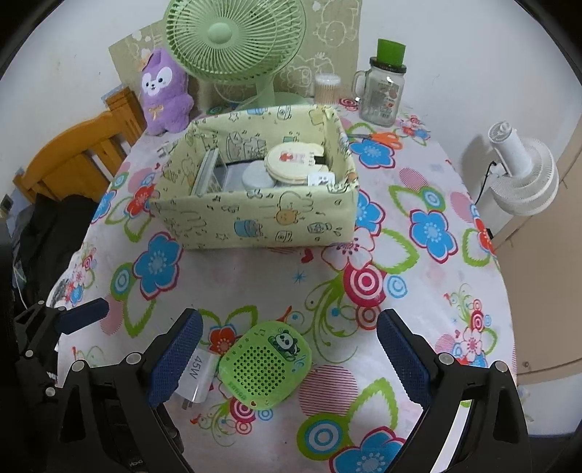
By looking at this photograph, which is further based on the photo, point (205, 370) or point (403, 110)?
point (403, 110)

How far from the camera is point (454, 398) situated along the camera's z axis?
0.141 feet

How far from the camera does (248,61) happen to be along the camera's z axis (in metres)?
0.23

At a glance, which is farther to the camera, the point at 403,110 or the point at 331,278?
the point at 403,110

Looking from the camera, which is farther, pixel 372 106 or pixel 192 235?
pixel 372 106

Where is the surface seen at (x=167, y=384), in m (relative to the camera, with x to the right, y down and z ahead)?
(-0.049, 0.054, 0.068)

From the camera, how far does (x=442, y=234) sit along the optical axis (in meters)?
0.26

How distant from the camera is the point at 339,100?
446 millimetres

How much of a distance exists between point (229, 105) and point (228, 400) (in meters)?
0.58

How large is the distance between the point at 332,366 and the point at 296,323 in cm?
5.8

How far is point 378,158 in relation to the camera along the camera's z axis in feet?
1.09

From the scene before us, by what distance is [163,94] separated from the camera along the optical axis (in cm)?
33.5

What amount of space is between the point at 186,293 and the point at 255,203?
14.1 cm

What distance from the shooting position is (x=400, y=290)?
0.23m

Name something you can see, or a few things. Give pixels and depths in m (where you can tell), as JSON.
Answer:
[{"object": "flower-clothed table", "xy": [436, 291], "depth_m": 0.222}, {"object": "wooden chair", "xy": [72, 156]}, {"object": "white wall", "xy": [454, 54]}]

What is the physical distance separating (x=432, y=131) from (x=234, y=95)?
1.884ft

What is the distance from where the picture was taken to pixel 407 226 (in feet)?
0.88

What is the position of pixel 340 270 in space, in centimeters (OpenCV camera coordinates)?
(5.7, 2.4, 24.5)
